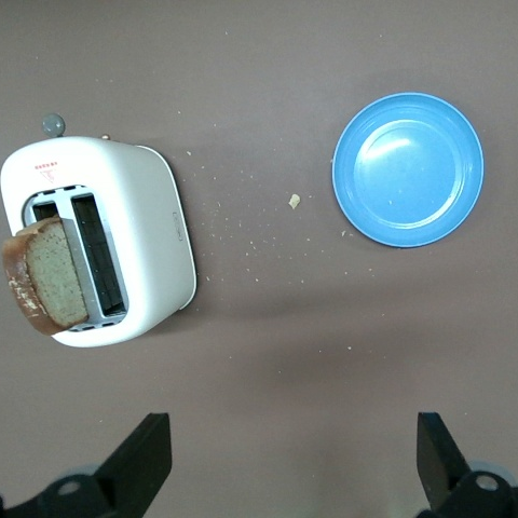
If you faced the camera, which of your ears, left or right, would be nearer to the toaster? right
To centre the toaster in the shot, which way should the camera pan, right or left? left
